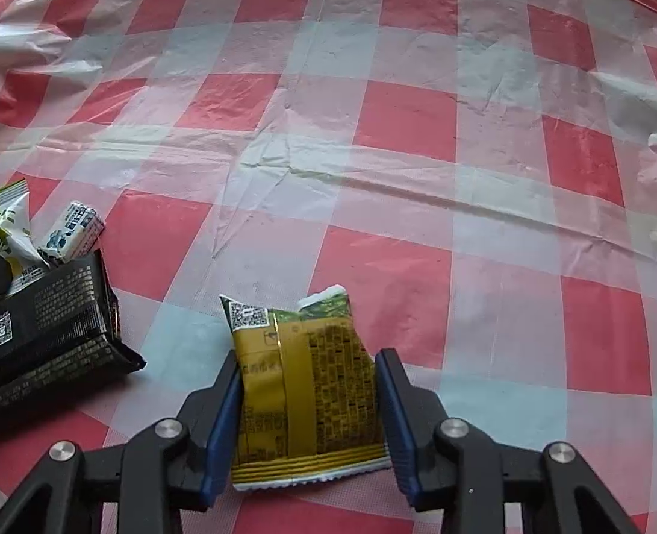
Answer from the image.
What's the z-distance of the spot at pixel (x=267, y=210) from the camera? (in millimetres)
around 166 millimetres
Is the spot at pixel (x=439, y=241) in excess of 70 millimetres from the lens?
yes
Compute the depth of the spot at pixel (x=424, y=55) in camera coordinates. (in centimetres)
around 20.9 centimetres
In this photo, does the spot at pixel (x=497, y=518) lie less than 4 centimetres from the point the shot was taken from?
no
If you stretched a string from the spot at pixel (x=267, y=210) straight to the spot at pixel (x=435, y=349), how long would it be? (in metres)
around 0.095 metres
